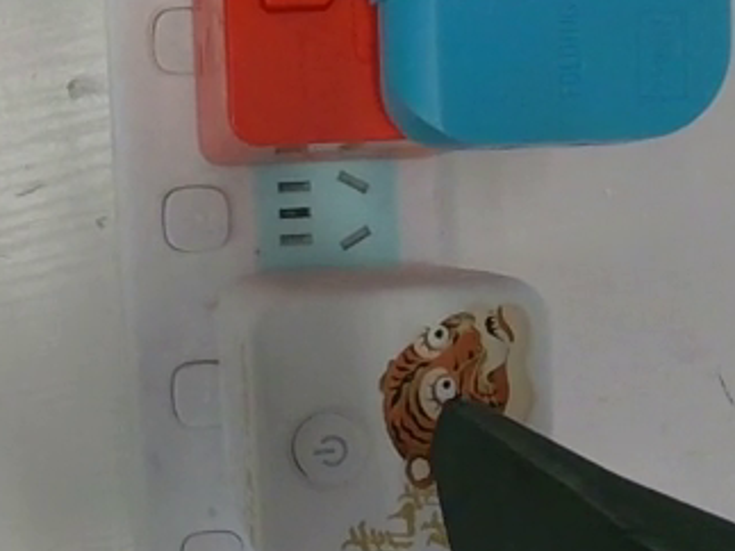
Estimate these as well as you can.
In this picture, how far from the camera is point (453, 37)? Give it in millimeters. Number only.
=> 164
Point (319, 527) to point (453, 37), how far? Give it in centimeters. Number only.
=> 9
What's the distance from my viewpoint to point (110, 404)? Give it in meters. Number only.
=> 0.25
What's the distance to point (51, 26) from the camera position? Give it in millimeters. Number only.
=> 246
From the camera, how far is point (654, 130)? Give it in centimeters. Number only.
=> 17
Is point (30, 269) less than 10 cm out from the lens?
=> No.
